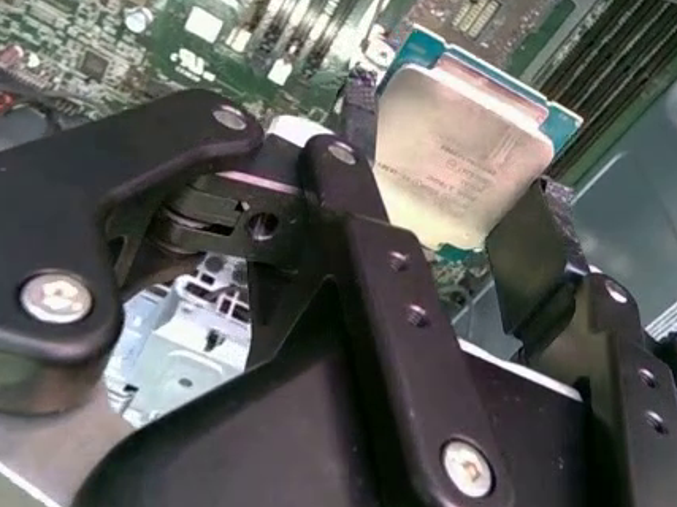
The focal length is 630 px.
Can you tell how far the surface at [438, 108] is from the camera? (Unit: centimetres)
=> About 13.6 centimetres.
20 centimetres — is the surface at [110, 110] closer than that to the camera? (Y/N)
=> N.
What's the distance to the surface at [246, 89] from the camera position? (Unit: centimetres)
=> About 28.9 centimetres.
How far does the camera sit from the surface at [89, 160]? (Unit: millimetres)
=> About 82 millimetres.
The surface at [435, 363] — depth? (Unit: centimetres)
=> About 7.3 centimetres.
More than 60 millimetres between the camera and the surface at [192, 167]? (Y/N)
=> Y.
